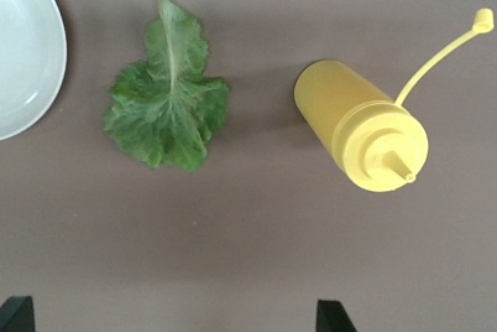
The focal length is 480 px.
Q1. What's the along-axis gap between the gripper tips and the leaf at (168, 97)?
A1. Approx. 0.307 meters.

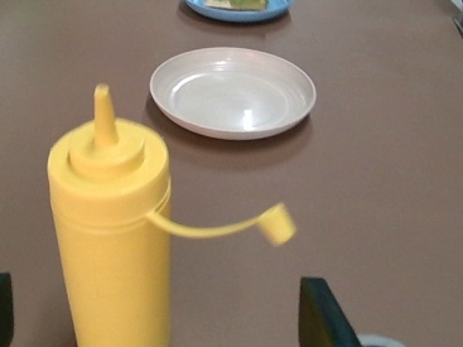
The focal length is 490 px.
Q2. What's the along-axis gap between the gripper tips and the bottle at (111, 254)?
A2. Approx. 0.070 meters.

